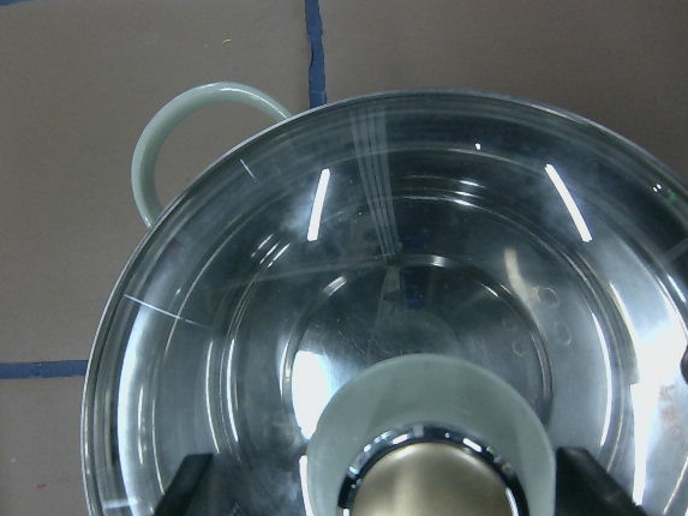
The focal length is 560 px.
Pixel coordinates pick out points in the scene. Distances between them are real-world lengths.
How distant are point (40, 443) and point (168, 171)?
0.190 meters

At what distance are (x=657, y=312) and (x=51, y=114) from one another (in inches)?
13.81

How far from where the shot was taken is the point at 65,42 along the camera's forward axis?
0.350 metres

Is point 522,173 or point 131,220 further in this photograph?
point 131,220

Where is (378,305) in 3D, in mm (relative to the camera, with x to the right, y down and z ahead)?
(17, 24, 277)

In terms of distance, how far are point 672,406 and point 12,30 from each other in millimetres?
416

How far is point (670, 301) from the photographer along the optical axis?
0.201m

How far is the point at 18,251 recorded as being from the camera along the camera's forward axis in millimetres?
352

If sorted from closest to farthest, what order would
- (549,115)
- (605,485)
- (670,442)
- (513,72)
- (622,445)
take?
(605,485), (549,115), (670,442), (622,445), (513,72)

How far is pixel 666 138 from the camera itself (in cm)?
30.9

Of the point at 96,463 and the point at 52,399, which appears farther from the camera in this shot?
the point at 52,399

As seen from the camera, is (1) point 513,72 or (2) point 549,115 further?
(1) point 513,72

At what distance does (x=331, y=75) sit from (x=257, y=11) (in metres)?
0.060

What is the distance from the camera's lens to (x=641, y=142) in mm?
310

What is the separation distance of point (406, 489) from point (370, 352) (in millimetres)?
148

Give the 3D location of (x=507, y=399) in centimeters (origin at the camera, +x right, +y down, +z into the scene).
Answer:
(4.5, 3.9, 15.3)

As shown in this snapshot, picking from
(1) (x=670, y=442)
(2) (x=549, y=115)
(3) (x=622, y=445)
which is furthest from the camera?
(3) (x=622, y=445)

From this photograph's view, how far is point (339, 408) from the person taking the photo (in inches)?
6.17

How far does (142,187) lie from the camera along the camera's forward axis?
0.218 meters

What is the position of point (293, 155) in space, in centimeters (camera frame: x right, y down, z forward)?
(-1.8, -3.7, 20.4)

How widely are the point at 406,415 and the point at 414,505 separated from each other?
0.021m

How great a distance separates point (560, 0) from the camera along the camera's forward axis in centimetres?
31.6

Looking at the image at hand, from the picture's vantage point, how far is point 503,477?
0.425 feet
